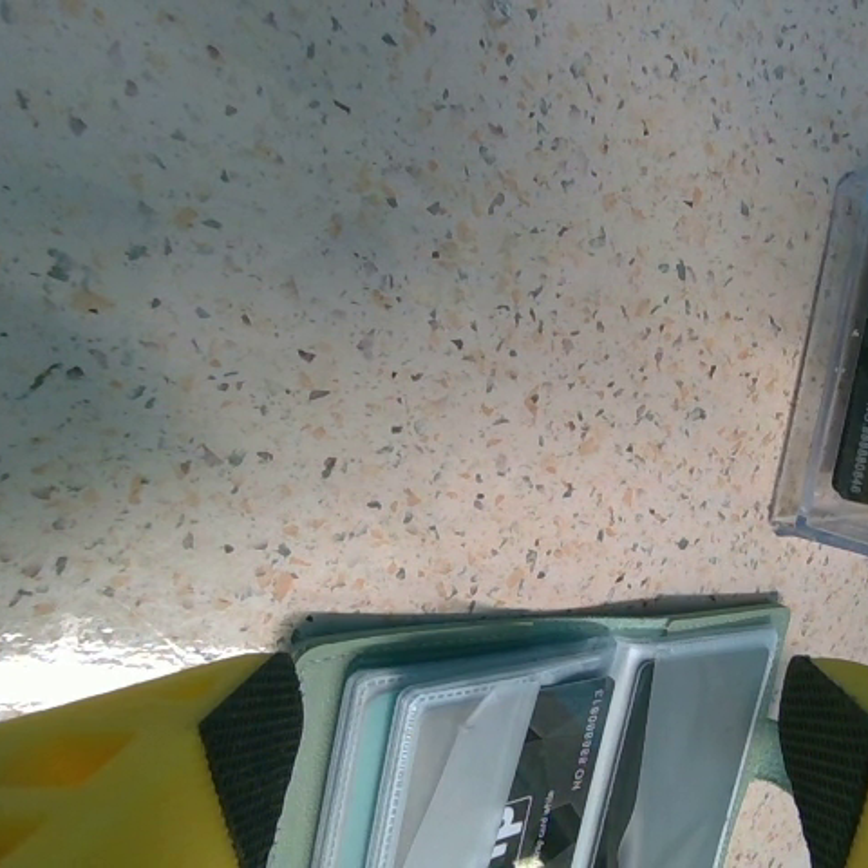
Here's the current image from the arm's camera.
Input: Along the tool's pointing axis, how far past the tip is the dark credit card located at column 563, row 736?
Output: 0.048 metres
